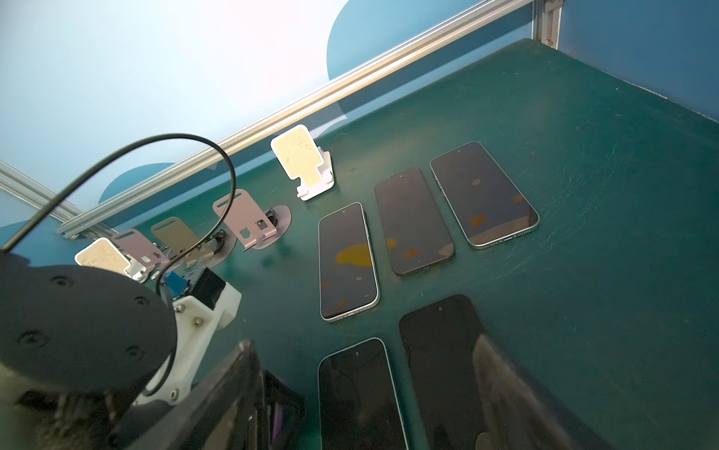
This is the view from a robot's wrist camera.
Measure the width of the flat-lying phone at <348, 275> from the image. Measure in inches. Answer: Somewhere near 2.8 in.
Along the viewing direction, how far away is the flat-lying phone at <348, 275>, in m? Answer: That's 0.303 m.
